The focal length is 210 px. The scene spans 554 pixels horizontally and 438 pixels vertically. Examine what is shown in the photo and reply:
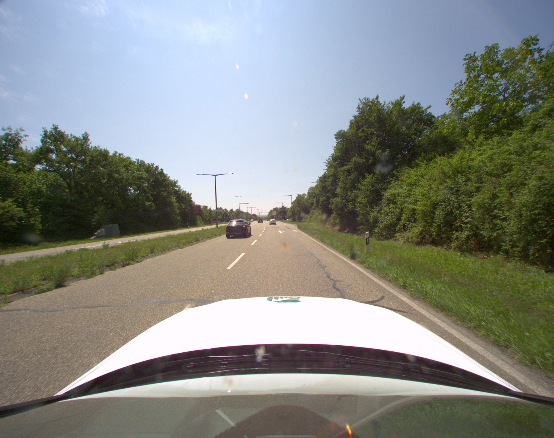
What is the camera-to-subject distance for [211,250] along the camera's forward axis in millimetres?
10239

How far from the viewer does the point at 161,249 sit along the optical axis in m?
9.96

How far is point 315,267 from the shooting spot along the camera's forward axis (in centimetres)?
637

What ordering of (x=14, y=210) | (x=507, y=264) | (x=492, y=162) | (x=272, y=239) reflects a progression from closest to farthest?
1. (x=507, y=264)
2. (x=492, y=162)
3. (x=272, y=239)
4. (x=14, y=210)

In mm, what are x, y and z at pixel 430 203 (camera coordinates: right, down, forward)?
(7102, -657, 9833)

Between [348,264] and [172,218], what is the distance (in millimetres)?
44297

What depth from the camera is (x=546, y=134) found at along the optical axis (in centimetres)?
492

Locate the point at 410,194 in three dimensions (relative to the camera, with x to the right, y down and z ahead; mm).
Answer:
(8079, -1395, 12886)

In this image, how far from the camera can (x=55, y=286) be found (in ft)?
16.1

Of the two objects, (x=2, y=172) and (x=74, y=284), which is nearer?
(x=74, y=284)

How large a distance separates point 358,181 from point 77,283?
1880cm

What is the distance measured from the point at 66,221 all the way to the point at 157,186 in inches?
841

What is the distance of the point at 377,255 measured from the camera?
21.5 ft

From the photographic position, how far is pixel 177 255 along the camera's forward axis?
30.2 ft

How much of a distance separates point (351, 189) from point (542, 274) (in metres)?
14.6

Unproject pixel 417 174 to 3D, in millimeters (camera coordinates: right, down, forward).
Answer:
(8624, -2717, 13114)

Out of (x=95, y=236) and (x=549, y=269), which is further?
(x=95, y=236)

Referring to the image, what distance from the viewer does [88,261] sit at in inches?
288

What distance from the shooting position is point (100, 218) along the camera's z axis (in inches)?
988

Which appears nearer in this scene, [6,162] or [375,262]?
[375,262]

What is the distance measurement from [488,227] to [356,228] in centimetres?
1309

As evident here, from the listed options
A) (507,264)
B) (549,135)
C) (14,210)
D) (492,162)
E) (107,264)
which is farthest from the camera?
(14,210)

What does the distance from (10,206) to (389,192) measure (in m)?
29.2
